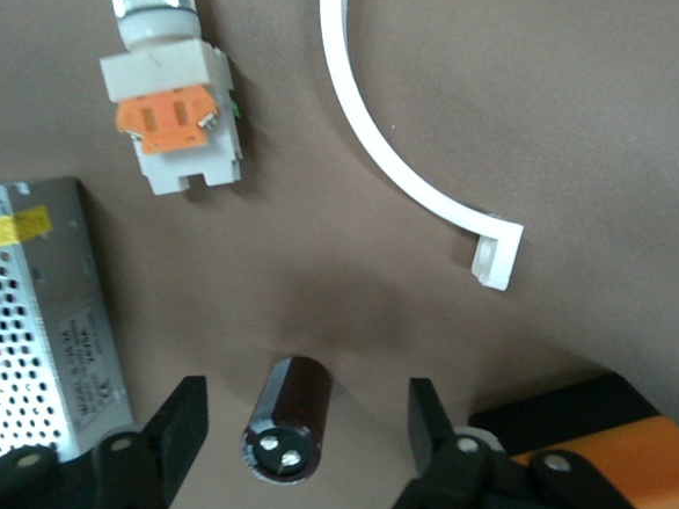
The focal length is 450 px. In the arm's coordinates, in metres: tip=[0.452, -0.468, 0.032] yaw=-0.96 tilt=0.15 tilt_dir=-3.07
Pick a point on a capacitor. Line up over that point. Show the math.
Capacitor: pixel (283, 434)
Spot straight below the gripper: (307, 406)
Gap right in the image ≈ -0.008 m
Gap up in the image ≈ -0.006 m
Image right, in the arm's axes = (cos(yaw), sin(yaw)) = (cos(-0.96), sin(-0.96)) = (0.574, -0.819)
Image up, in the arm's axes = (-sin(yaw), cos(yaw)) = (0.819, 0.574)
Move = gap right * image right + gap up * image up = -0.008 * (0.574, -0.819) + (-0.006) * (0.819, 0.574) = (-0.010, 0.003) m
Goal = tip + move = (0.452, -0.468) + (-0.010, 0.003) = (0.442, -0.465) m
Length of the move = sqrt((-0.010)^2 + 0.003^2) = 0.010 m
Lined up before the move (within 0.02 m)? 0.010 < 0.02, so yes
